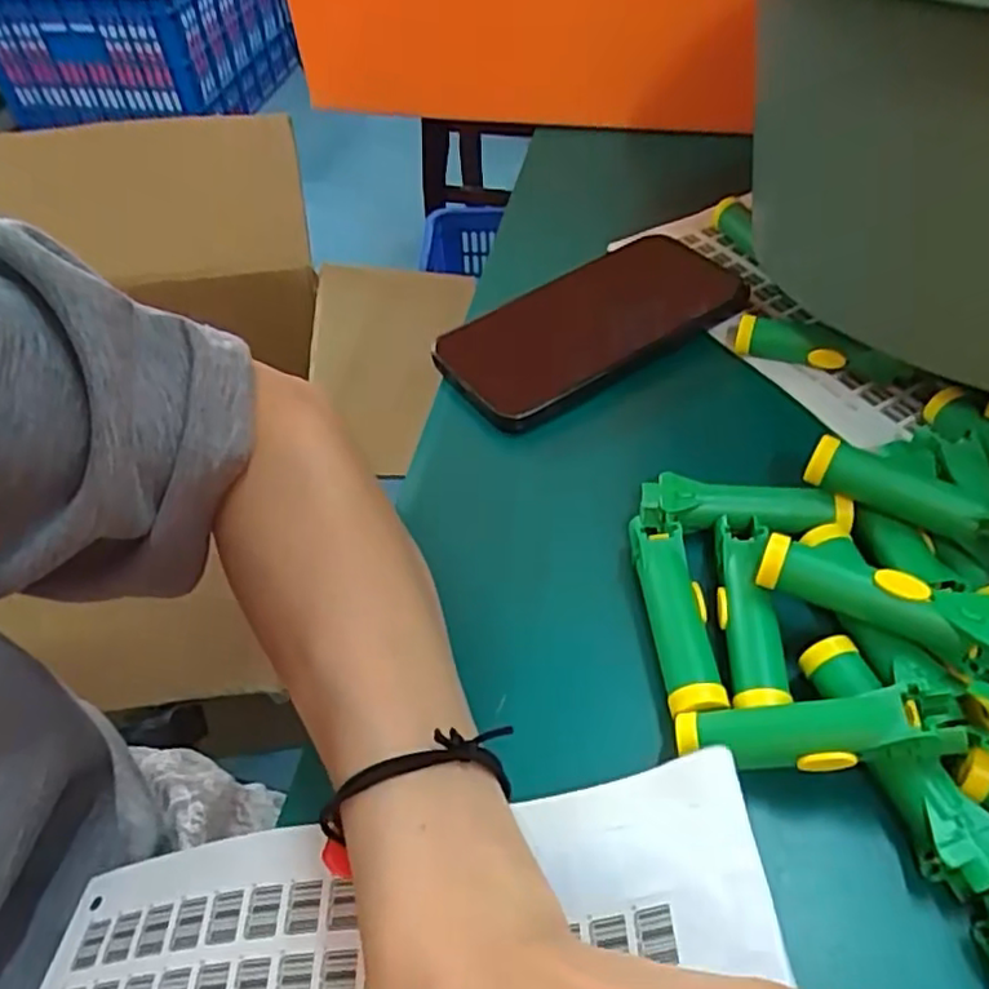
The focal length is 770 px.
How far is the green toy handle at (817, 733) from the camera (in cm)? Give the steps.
Edge pixels: (680, 755), (918, 724)
Real size ≈ 7.4 cm
Size in the image = √((918 − 680)² + (755 − 724)²) = 240 px
Depth = focal length × real size / size in the image = 770 × 7.4 / 240 = 23.7 cm
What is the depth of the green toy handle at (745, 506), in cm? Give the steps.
Edge pixels: (640, 496), (853, 519)
Real size ≈ 8.6 cm
Size in the image = √((853 − 640)² + (519 − 496)²) = 214 px
Depth = focal length × real size / size in the image = 770 × 8.6 / 214 = 30.9 cm
